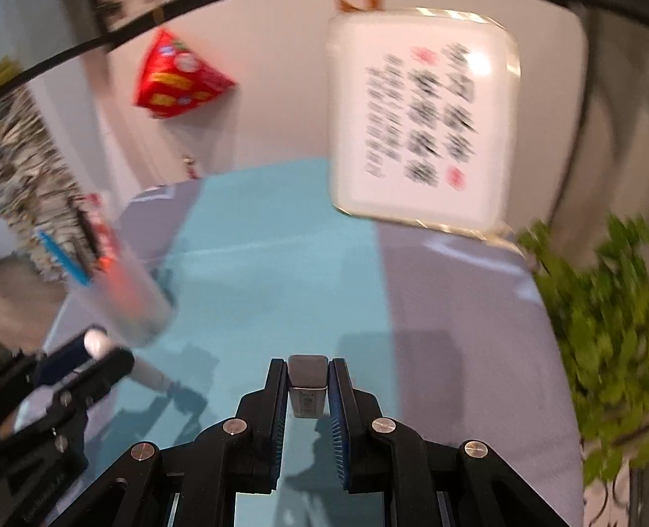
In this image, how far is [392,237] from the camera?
315mm

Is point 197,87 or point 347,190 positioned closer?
point 347,190

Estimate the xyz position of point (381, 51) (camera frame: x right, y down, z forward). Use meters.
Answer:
(0.062, -0.225, 0.261)

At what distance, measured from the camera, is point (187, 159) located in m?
0.552

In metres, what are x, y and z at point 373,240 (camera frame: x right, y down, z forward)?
(0.051, -0.024, 0.315)

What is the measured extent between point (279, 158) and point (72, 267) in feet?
1.754

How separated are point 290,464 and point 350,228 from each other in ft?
0.792

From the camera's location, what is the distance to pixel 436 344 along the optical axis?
0.742 ft

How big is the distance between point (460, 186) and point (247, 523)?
1.143ft

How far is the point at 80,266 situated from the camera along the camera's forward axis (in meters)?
0.221

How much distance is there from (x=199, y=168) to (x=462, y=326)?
694mm

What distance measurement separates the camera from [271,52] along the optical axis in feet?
1.593

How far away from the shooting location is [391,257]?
0.296 meters

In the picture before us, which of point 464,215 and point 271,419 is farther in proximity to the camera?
point 464,215

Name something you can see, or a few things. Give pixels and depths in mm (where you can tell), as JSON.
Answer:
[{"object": "grey mat", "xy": [463, 307], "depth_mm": 246}, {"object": "small clear grey cap", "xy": [307, 386]}, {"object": "green plant", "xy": [631, 326]}]

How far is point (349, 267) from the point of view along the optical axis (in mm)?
294

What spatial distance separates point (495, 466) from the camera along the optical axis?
2.17 inches
